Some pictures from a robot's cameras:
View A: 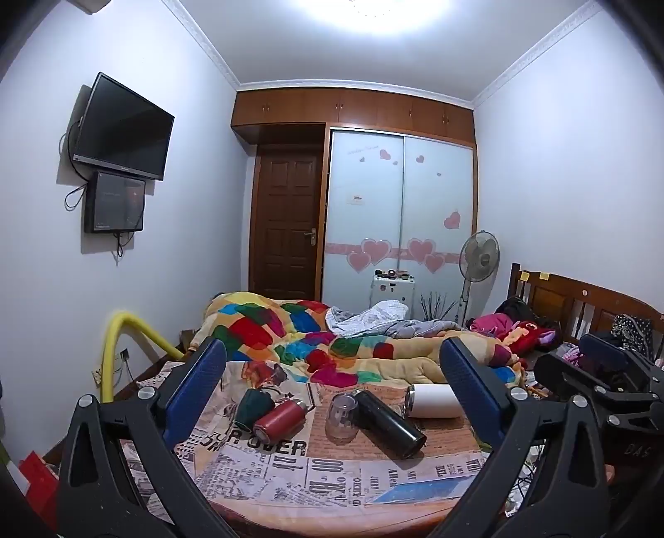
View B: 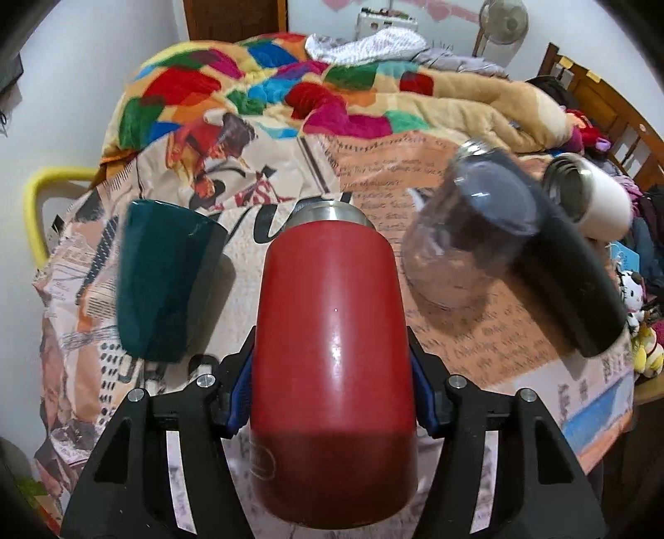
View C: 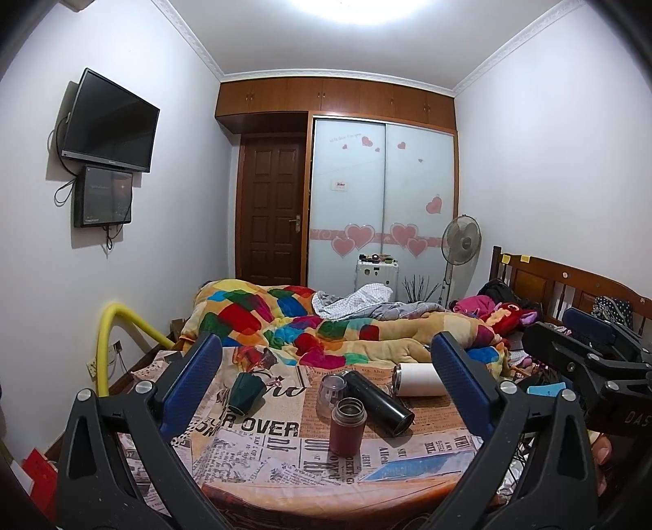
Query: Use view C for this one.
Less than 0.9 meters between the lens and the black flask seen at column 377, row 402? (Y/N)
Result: Y
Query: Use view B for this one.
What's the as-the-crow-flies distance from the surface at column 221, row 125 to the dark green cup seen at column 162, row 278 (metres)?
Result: approx. 0.277 meters
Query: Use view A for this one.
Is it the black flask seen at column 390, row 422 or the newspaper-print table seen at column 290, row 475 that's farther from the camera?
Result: the black flask
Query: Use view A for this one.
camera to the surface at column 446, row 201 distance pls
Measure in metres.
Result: approx. 2.285 meters
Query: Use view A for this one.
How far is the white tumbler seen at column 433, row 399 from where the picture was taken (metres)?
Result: approx. 0.477 meters
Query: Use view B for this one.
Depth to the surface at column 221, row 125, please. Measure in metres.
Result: approx. 0.290 meters
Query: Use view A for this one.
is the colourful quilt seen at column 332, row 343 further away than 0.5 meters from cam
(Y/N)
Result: Y
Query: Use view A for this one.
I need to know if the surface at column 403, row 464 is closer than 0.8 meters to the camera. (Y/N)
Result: Y
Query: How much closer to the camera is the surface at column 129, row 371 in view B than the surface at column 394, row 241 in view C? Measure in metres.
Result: 2.258 meters
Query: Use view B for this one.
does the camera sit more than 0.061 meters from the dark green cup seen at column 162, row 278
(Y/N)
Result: Y
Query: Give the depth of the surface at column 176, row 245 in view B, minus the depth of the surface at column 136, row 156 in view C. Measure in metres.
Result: -0.935 meters
